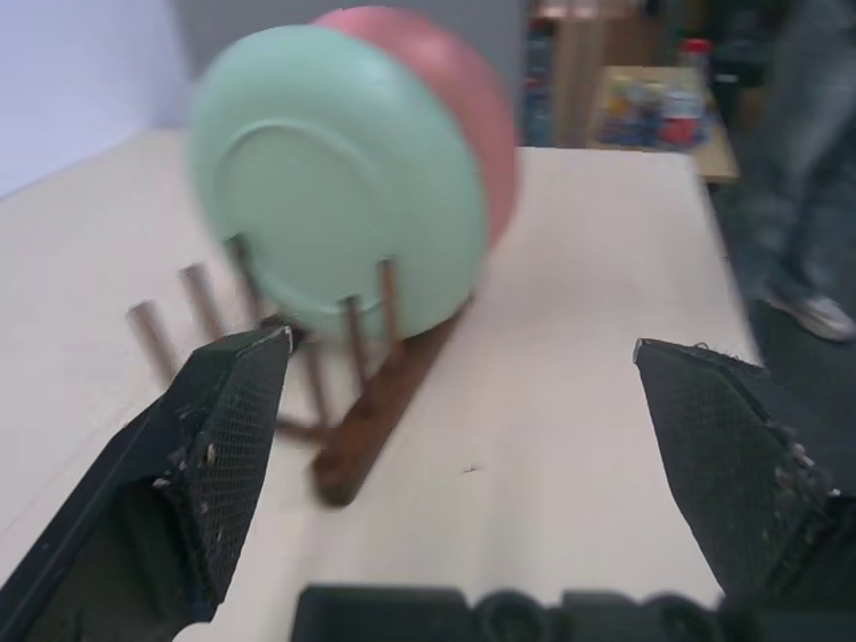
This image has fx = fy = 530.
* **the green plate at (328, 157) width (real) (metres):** 0.183
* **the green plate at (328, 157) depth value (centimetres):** 26.1
